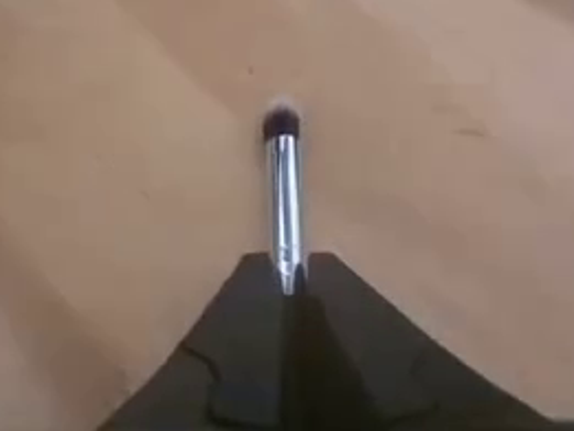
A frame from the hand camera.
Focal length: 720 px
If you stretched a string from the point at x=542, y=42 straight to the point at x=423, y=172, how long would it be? approx 1.8 inches
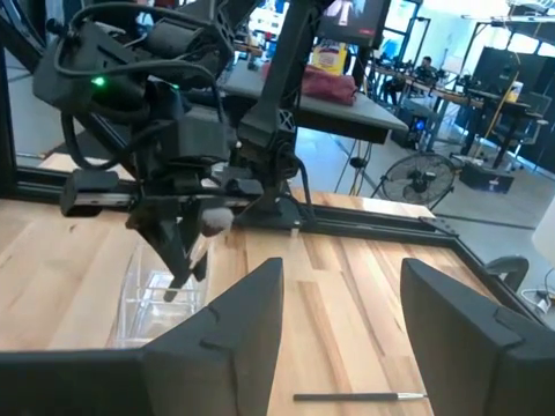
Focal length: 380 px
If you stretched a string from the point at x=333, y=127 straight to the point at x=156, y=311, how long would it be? approx 26.6 inches
